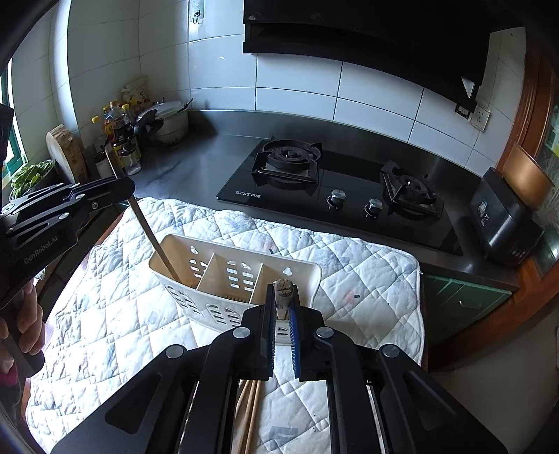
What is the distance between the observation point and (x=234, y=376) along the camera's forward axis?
0.064 m

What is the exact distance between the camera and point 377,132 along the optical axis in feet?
2.395

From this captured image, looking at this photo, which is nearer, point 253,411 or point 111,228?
point 253,411

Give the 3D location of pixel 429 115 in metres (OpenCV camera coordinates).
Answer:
(0.603, -0.486, 0.594)

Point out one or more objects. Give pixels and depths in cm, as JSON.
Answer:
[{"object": "quilted cloth", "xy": [349, 265], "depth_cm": 40.9}, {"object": "white slotted utensil holder", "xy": [227, 279], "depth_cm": 29.6}]

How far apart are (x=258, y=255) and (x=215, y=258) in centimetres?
6.0

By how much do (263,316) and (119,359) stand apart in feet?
1.121

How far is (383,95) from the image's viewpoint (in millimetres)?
615

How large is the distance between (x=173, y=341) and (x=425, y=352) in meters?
0.439

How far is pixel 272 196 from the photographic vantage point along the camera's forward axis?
0.577 meters

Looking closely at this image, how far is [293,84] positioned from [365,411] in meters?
0.912

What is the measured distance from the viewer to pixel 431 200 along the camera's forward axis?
22.22 inches

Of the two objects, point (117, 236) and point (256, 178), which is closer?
point (117, 236)

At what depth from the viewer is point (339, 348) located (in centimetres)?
7.3

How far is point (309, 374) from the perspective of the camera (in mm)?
70

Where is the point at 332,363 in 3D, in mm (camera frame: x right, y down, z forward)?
(20, 46, 67)

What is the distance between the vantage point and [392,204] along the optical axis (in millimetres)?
597

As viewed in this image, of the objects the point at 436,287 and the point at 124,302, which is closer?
the point at 124,302
